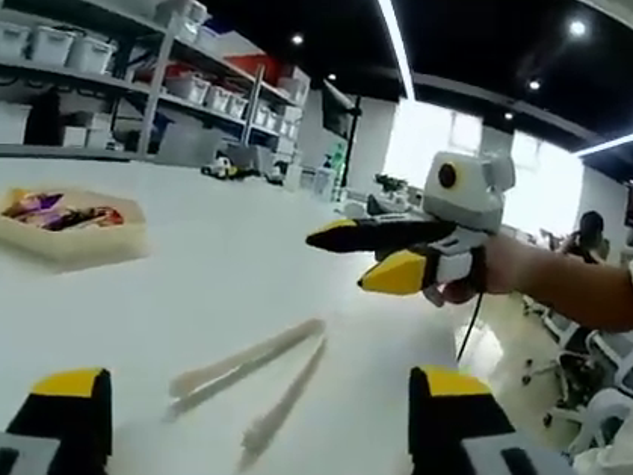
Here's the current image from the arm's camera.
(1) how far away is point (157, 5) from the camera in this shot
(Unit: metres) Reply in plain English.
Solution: In this image, the depth of point (157, 5) is roughly 2.18 m.
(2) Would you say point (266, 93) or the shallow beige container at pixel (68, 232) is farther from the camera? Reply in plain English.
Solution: Measured from the camera, the farther of point (266, 93) and the shallow beige container at pixel (68, 232) is point (266, 93).
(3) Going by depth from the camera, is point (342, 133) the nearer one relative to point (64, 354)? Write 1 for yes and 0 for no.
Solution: 0
